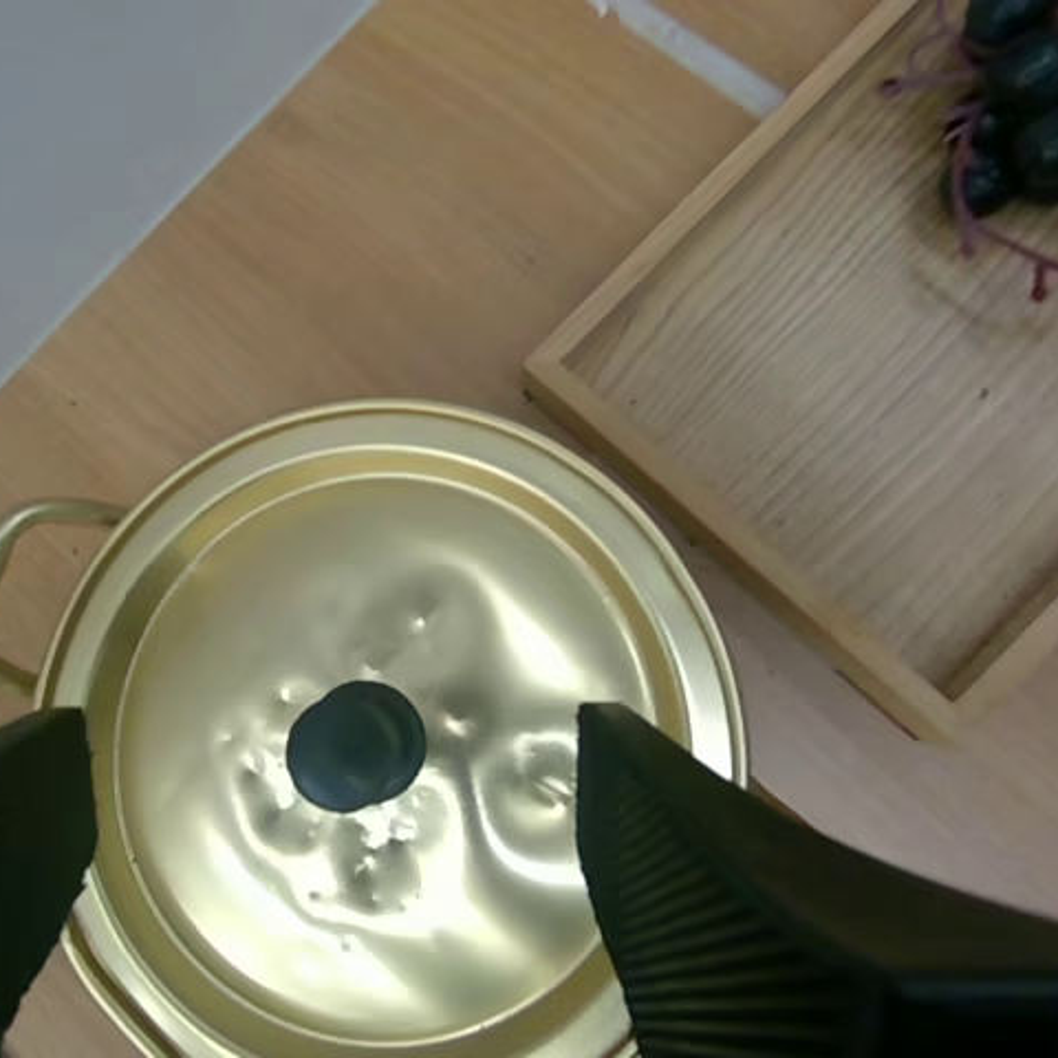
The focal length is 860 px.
the small black knob_width (inches)	1.2
sensor-to-lid distance (inches)	8.0
